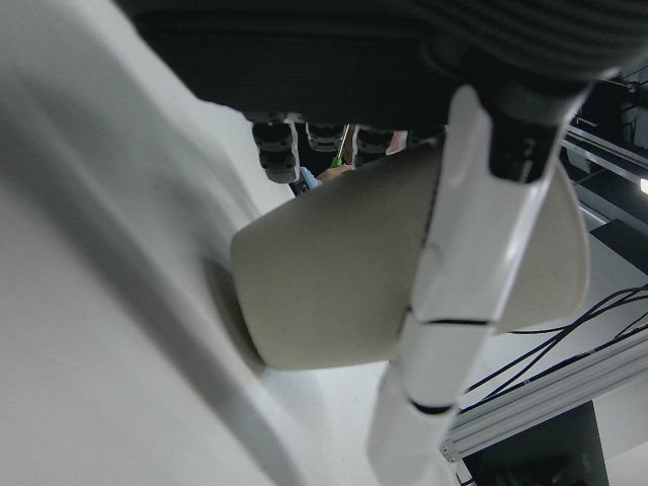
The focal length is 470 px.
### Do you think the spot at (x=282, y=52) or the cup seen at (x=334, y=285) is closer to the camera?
the spot at (x=282, y=52)

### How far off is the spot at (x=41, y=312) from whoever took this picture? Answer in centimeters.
about 7.9 centimeters

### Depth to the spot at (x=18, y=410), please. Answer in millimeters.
about 66 millimeters

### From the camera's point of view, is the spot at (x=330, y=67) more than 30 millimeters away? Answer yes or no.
yes

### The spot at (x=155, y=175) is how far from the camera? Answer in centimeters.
about 15.7 centimeters

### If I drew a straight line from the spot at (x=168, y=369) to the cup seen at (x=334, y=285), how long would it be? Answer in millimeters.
about 49 millimeters

